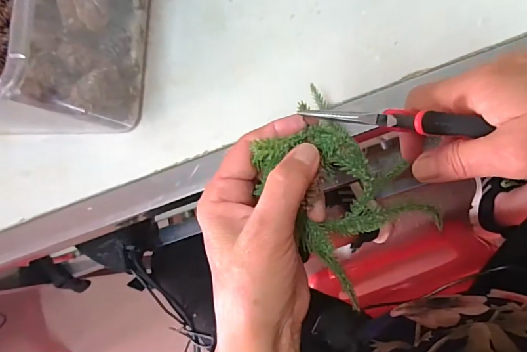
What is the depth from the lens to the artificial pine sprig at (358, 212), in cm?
23.8
